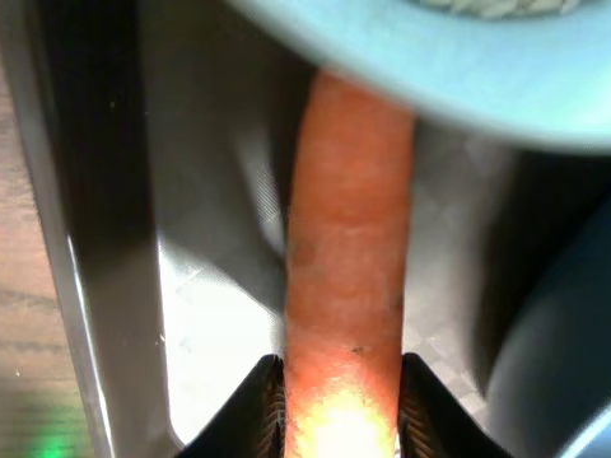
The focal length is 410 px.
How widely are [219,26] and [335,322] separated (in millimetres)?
56

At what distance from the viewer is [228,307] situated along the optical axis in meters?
0.105

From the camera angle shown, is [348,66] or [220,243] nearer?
[348,66]

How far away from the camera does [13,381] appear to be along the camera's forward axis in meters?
0.115

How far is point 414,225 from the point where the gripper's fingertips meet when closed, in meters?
0.040

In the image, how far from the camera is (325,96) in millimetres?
74

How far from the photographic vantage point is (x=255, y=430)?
65 mm

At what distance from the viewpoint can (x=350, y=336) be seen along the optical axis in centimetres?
7.6

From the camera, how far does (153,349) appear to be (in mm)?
108

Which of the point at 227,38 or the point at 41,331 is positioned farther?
the point at 41,331

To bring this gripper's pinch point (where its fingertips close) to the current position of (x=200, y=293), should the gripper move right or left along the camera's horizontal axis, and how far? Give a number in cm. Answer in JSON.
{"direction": "left", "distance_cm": 3.3}

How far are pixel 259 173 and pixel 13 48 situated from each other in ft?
0.147

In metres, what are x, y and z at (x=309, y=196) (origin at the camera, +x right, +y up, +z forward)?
(0.001, 0.006, 0.076)

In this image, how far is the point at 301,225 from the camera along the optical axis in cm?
7.8

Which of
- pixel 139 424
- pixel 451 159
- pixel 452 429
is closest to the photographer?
pixel 452 429

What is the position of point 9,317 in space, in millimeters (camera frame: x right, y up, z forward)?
(-70, -21, 104)

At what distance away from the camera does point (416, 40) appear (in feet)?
0.239

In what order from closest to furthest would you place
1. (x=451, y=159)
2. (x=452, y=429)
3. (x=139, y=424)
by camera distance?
(x=452, y=429) < (x=451, y=159) < (x=139, y=424)

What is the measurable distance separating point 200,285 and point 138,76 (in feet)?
0.158

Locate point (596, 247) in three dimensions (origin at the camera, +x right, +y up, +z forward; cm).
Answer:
(6.3, -0.4, 8.4)

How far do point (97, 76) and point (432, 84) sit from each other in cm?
5.9

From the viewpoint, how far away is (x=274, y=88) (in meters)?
0.079

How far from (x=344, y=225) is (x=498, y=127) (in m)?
0.042

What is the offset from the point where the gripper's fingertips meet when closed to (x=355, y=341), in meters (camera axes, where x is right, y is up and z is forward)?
(0.002, 0.013, -0.018)

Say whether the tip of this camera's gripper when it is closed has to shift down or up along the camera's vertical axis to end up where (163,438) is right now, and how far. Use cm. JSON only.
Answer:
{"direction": "down", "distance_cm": 3.0}

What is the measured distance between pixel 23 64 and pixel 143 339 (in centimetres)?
6.3
